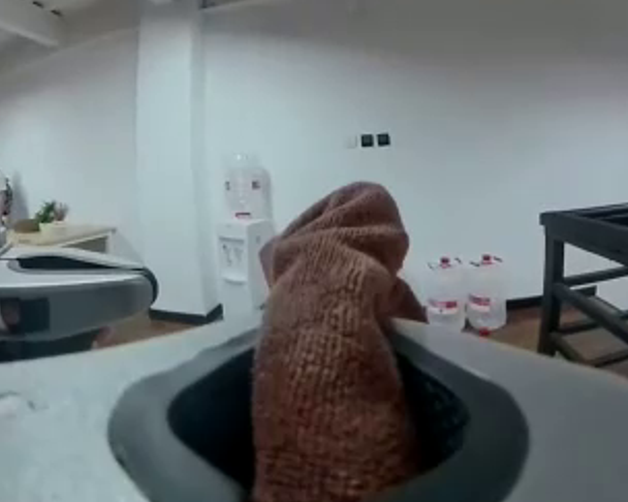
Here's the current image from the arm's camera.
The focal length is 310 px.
### the depth at the cloth at <327, 364>?
0.08 m

### What is the depth value of pixel <166, 195>?
2.16 m

### Determine the additional camera distance of pixel <552, 77> over pixel <300, 403>.
1.55 m

### Say the depth of pixel <250, 48>.
1.92 m

### Work out how far pixel <71, 89> is from the camera's viewpoint.
2.26 m

